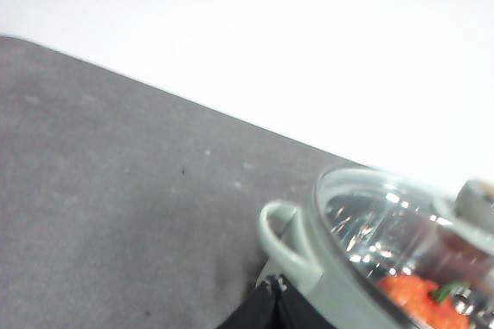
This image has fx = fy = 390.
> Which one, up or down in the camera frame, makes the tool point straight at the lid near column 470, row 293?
Down.
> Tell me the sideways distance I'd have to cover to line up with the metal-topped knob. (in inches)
5.7 in right.
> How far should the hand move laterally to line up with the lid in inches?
7.0 in right.
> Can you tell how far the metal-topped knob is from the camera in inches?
10.8 in.
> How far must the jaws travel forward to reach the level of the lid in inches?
7.8 in.
